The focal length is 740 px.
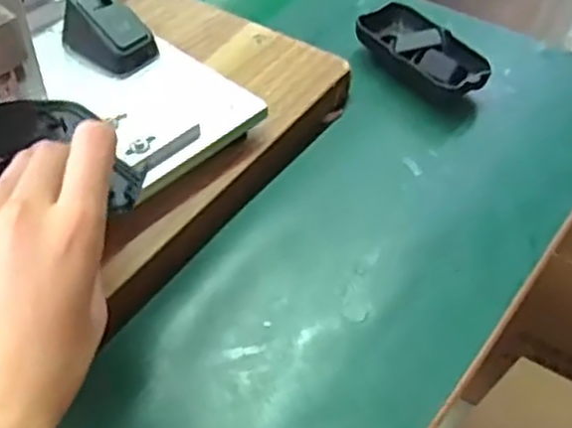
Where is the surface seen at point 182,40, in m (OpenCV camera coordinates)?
(-0.082, -0.136, 0.593)

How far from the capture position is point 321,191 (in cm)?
51.2

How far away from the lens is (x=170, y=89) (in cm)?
50.8

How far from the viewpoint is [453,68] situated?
565 millimetres

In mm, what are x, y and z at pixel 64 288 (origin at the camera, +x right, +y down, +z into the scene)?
(-92, 31, 299)

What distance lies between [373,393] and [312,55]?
272 millimetres

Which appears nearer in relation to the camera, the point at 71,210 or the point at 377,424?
the point at 71,210

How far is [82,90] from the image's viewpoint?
50.0cm

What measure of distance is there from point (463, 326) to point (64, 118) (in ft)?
0.87

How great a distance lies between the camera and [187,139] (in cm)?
46.8

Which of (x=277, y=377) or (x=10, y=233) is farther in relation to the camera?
(x=277, y=377)

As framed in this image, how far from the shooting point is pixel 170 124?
1.547 ft

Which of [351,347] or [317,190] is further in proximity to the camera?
[317,190]

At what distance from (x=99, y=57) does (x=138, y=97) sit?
0.04 m

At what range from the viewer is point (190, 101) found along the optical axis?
0.50 meters

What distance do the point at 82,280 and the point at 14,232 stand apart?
0.111ft

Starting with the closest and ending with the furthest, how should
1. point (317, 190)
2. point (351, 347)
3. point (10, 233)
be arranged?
point (10, 233)
point (351, 347)
point (317, 190)

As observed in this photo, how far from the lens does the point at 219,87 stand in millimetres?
513

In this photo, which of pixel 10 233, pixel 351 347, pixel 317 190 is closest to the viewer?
pixel 10 233

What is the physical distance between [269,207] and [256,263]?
4.8cm

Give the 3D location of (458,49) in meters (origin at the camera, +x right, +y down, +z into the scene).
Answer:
(0.131, -0.125, 0.593)

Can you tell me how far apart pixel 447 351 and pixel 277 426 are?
0.12 m

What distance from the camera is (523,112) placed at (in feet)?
1.91
